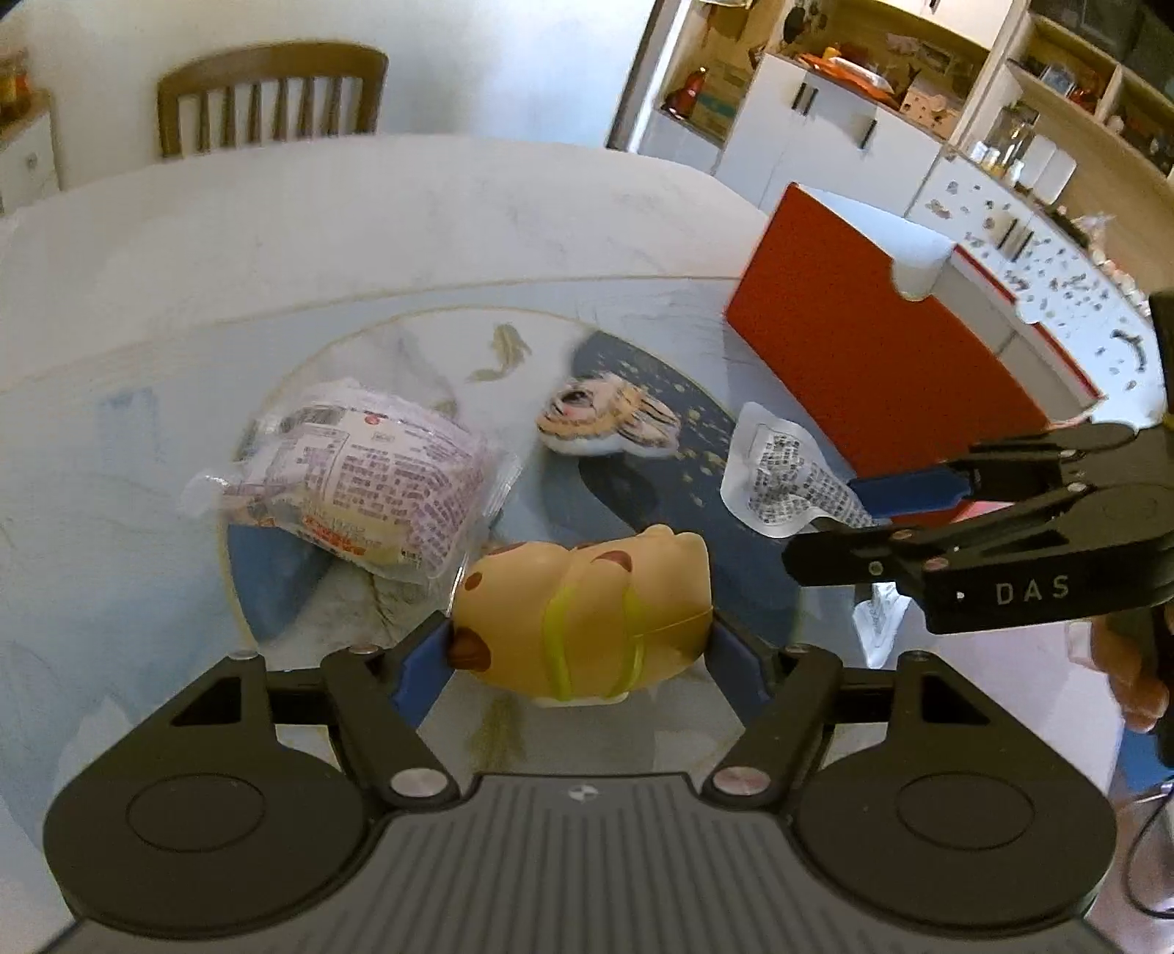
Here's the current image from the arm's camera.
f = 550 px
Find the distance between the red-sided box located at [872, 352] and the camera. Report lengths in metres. It's 0.263 metres away.
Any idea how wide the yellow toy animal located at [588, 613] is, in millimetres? It's about 41 millimetres across.
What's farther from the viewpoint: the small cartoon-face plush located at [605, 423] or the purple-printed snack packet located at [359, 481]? It's the small cartoon-face plush.
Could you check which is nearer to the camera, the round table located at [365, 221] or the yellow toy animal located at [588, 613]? Should be the yellow toy animal.
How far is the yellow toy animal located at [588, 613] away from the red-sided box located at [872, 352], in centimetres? roughly 23.2 centimetres
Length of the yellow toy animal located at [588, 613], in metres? I'd put the yellow toy animal located at [588, 613] at 0.067 metres.
